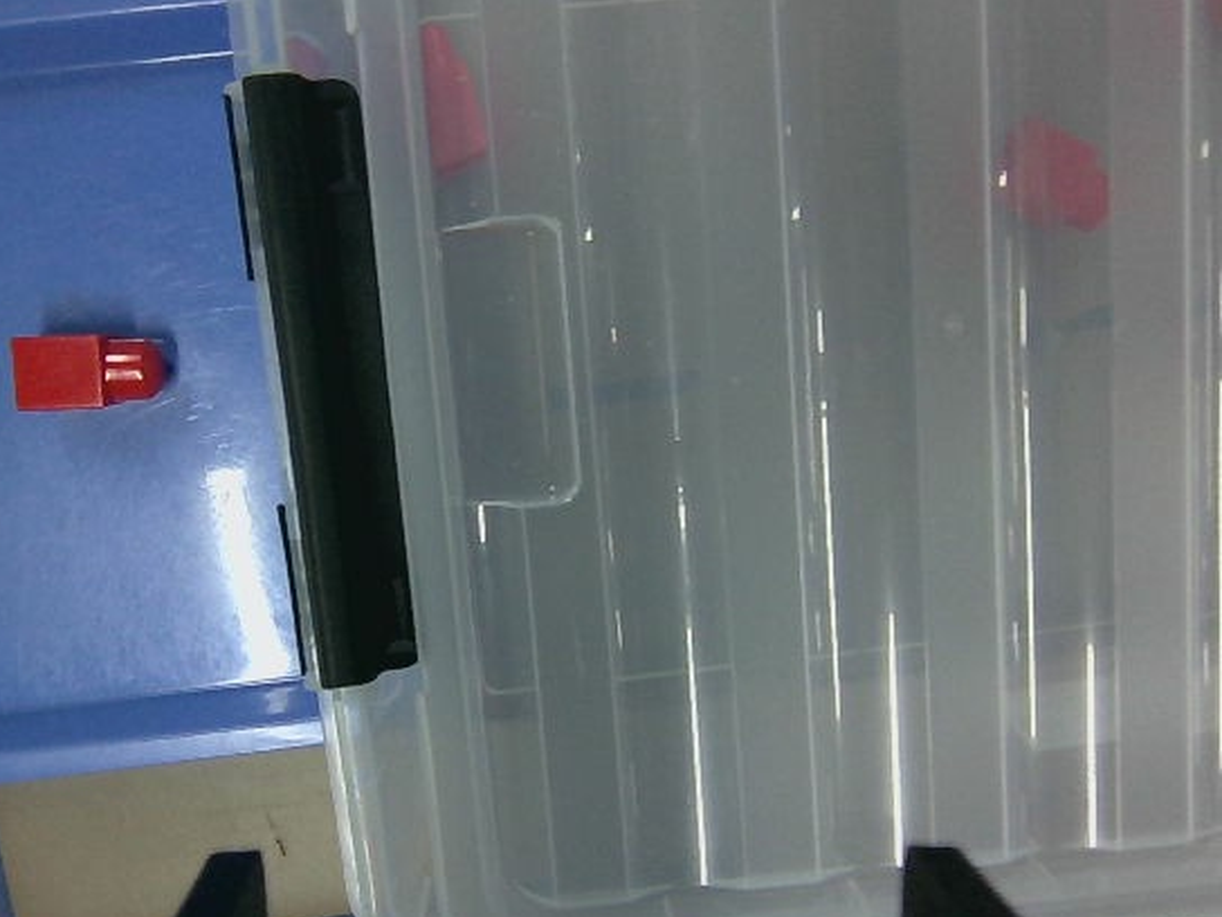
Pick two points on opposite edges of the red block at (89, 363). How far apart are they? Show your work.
True size ≈ 3.0 cm
Endpoints: (89, 336), (89, 407)
Size in the image = 407 - 336 = 71 px
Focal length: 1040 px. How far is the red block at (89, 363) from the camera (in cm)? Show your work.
Depth = focal length * true size / size in the image = 1040 * 3.0 / 71 = 43.9 cm
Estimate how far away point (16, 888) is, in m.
0.502
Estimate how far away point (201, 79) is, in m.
0.454
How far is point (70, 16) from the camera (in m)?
0.424
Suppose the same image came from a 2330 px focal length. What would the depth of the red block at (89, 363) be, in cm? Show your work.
Depth = focal length * true size / size in the image = 2330 * 3.0 / 71 = 98.5 cm
